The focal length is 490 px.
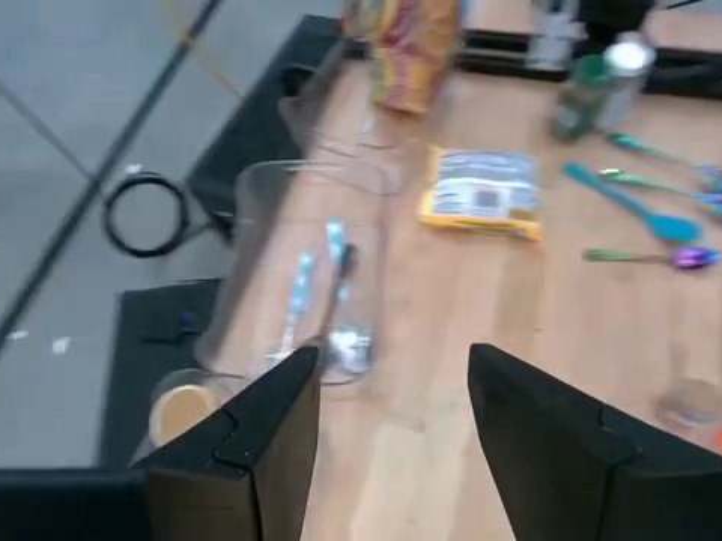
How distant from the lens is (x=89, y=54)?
2.217m

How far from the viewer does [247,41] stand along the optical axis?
215.8 centimetres

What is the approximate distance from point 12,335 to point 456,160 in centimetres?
162.4

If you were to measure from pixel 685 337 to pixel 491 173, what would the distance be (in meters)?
0.279

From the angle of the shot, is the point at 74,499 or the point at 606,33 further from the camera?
the point at 606,33

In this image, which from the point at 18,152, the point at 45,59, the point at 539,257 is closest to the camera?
the point at 539,257

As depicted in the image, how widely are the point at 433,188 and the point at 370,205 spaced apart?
8.6 cm

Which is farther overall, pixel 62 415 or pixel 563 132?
pixel 62 415

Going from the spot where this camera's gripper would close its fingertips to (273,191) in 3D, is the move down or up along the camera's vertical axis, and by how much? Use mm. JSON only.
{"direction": "up", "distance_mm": 124}

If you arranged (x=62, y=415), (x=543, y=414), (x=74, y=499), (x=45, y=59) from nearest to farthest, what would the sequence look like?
(x=74, y=499)
(x=543, y=414)
(x=62, y=415)
(x=45, y=59)

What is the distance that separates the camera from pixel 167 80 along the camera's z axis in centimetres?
208.7

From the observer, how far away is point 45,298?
162.0 centimetres

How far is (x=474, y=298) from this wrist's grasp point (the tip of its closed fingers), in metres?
0.481

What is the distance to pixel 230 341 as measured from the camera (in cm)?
57.3

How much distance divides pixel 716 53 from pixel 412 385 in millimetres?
631

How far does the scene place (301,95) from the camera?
69.2 cm

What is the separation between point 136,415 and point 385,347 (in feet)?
1.952

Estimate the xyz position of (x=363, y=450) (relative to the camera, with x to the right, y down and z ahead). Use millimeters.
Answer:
(2, 187, 505)

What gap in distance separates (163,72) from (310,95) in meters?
1.719

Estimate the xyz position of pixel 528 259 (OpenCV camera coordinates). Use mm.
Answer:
(201, -13, 591)

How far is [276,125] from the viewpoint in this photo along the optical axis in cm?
110.7

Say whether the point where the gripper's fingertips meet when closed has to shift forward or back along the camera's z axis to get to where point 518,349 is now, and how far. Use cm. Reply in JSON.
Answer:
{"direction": "forward", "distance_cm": 43.1}

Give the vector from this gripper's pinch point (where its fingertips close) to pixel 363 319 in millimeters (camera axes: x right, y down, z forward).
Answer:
(-4, 37, 464)

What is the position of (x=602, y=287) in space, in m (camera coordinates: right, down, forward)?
(0.276, 0.020, 0.565)

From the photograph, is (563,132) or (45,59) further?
(45,59)

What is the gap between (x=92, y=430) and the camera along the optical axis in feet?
4.579

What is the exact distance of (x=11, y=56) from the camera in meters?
2.262
